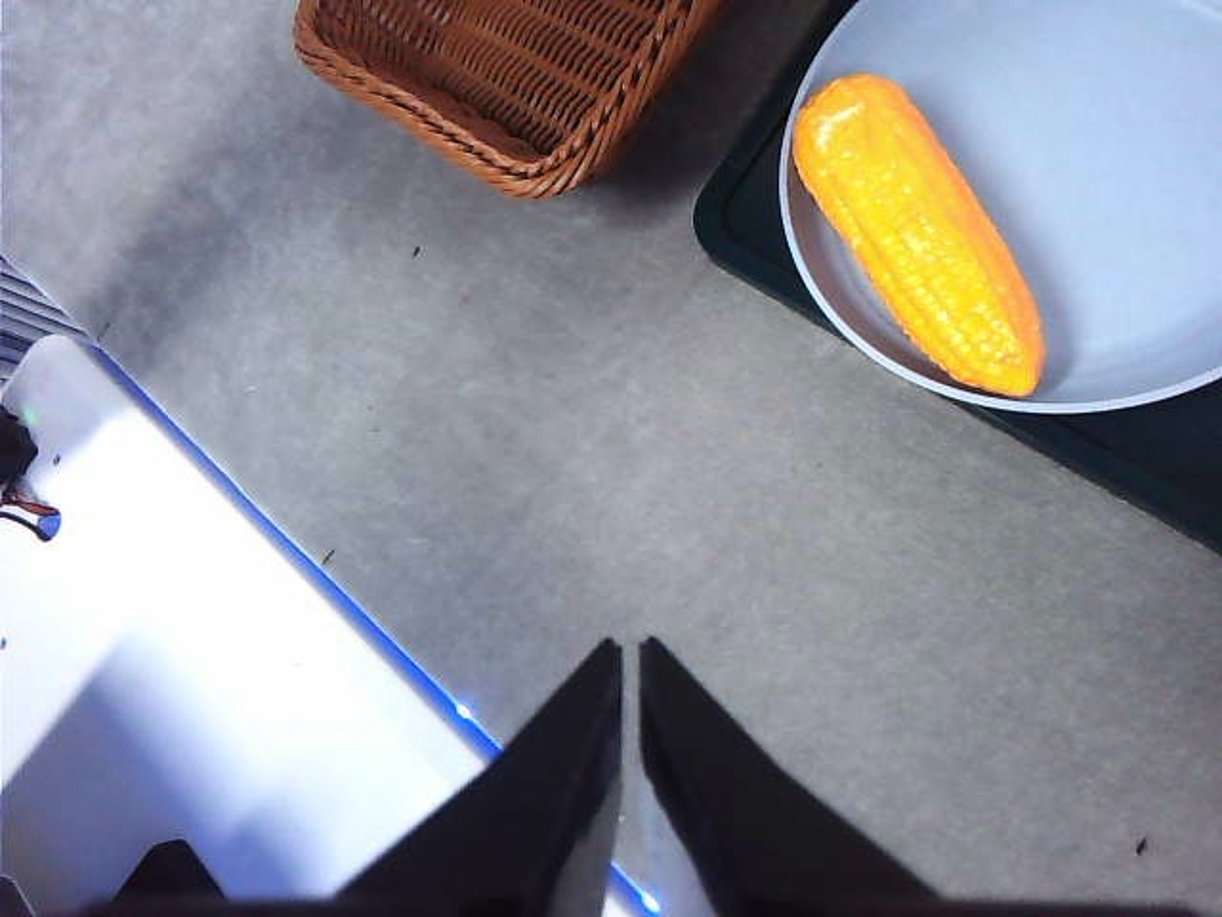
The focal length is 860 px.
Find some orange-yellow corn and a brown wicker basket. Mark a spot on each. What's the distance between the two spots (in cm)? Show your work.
Orange-yellow corn: at (919, 228), depth ≈ 29.5 cm
Brown wicker basket: at (497, 75), depth ≈ 42.7 cm
Offset in the image plane ≈ 19.8 cm
Depth offset = 42.7 − 29.5 = 13.2 cm
Distance = √(offset in the image plane² + depth offset²) = √(19.8² + 13.2²) = 23.8 cm
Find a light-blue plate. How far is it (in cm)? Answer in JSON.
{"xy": [1125, 193], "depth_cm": 31.4}
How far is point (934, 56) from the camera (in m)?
0.346
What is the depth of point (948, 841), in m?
0.296
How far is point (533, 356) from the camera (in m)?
0.396
